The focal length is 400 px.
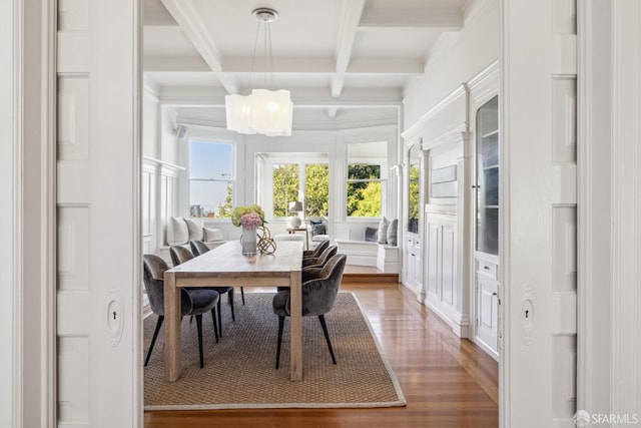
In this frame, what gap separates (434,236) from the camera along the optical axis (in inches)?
188

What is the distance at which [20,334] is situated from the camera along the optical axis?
4.10 ft

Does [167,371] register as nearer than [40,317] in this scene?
No

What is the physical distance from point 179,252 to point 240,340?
103cm

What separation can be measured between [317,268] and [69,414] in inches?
103

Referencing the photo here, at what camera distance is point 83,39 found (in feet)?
4.37

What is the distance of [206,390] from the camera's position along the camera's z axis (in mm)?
2686

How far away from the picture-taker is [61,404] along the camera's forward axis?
4.46 feet

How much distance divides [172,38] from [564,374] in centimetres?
479

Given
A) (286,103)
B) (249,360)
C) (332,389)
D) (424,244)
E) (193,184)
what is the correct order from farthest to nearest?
(193,184)
(424,244)
(286,103)
(249,360)
(332,389)

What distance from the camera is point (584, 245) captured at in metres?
1.33

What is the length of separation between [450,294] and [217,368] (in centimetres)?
246

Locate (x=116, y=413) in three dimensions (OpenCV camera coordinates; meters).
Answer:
(-0.67, 0.66, 1.33)

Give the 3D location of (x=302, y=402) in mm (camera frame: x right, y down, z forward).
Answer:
(-109, 1172, 2518)

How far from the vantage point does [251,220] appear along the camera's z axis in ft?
12.3

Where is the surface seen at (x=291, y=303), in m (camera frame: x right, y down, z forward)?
(-0.20, 0.63, 2.86)

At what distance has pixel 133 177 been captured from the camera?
134 centimetres

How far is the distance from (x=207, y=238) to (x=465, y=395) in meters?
5.55

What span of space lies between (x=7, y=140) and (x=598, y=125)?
6.07ft

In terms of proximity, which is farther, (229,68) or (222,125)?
(222,125)

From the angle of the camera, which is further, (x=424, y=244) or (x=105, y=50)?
(x=424, y=244)

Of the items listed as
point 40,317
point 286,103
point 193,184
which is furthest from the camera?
point 193,184

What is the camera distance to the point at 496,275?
10.4 ft
